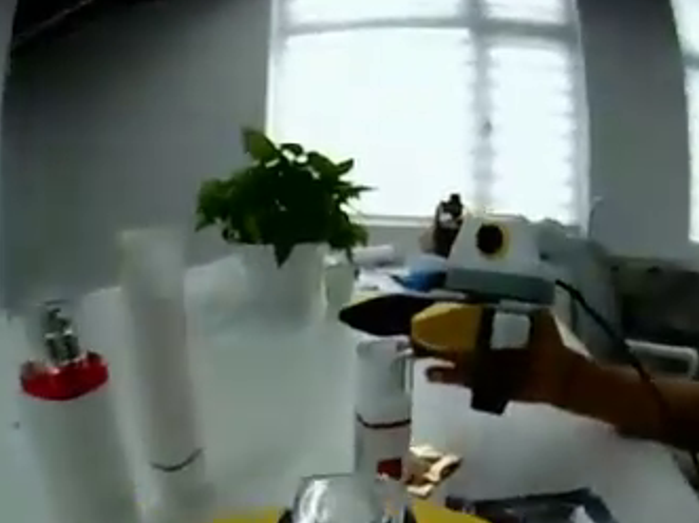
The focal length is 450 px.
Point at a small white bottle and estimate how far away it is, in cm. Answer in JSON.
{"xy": [383, 435], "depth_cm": 24.0}
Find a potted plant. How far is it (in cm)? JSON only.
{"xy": [279, 205], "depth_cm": 90.4}
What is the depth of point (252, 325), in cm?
75.7
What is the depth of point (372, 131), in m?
2.274
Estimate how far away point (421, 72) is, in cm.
214.1
